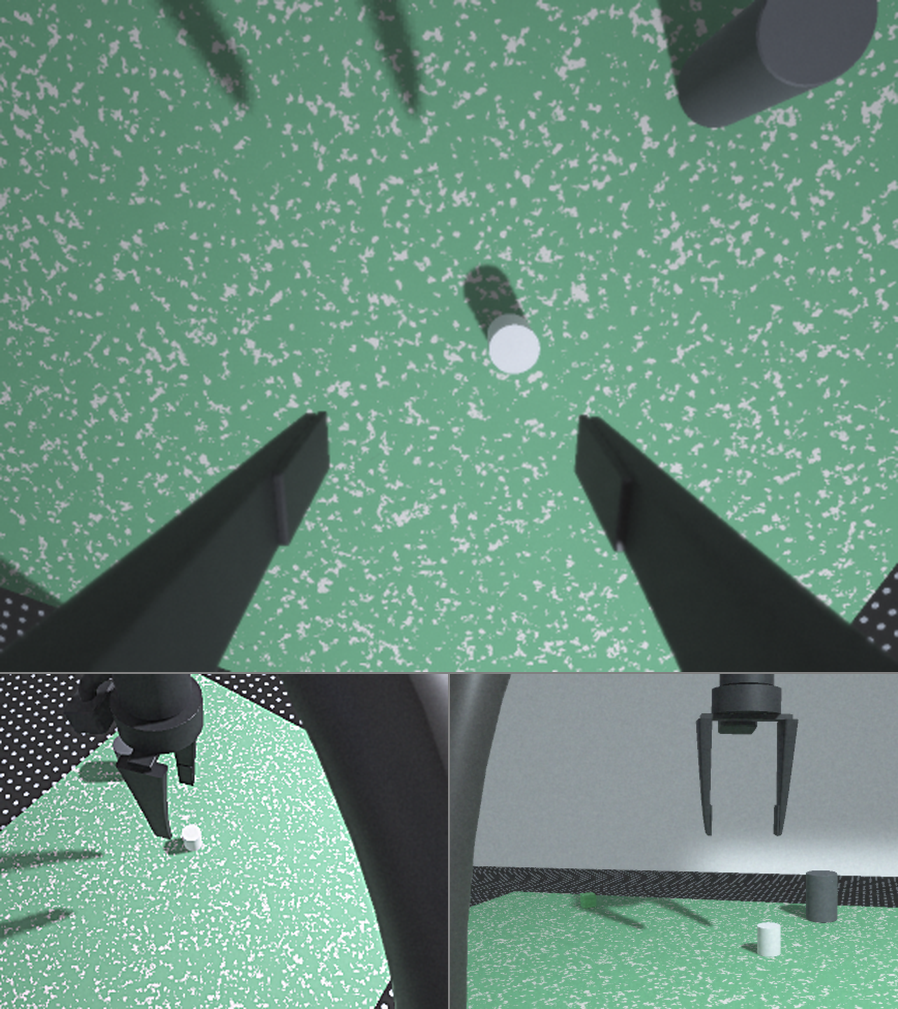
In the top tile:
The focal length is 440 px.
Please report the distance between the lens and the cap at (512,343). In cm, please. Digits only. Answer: 21.6
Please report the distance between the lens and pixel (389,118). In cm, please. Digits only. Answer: 22.5
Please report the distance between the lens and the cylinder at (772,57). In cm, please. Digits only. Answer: 15.6
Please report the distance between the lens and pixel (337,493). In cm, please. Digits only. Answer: 27.6
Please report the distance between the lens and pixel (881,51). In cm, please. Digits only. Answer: 20.7
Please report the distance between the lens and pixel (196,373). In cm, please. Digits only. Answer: 26.3
